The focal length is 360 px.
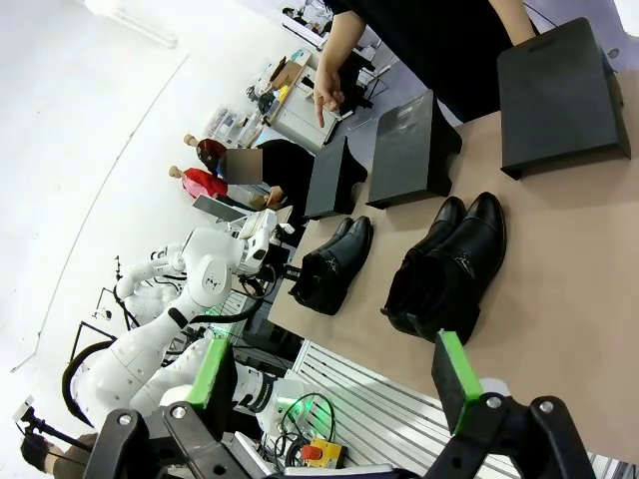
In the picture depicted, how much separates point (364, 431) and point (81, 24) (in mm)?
6508

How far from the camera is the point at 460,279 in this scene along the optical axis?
501 millimetres

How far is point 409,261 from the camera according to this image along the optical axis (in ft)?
1.927

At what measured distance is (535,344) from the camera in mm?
411

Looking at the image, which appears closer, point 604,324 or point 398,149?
point 604,324

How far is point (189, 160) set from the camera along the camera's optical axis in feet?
16.779

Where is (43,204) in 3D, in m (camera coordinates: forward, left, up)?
(4.024, 3.892, 0.603)

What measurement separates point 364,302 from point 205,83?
5.400m

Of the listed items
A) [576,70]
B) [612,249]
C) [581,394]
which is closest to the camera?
[581,394]

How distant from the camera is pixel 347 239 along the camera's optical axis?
910 mm

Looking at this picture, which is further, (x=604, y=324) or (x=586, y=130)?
(x=586, y=130)

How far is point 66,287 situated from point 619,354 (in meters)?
5.468

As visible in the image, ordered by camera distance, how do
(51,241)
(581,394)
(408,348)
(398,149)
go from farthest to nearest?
(51,241) > (398,149) > (408,348) > (581,394)

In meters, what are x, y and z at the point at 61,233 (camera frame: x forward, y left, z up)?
(4.154, 3.608, 0.194)

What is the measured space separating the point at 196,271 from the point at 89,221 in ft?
15.394

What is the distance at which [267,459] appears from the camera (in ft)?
3.371

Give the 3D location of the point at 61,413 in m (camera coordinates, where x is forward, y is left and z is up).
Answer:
(3.274, 3.156, -2.033)

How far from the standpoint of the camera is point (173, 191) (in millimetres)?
5001

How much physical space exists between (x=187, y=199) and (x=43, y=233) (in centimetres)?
223.9

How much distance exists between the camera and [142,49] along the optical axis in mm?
4595

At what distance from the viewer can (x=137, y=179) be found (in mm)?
4741

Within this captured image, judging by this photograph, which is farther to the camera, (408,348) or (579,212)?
(408,348)

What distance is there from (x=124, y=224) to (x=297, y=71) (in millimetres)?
3164
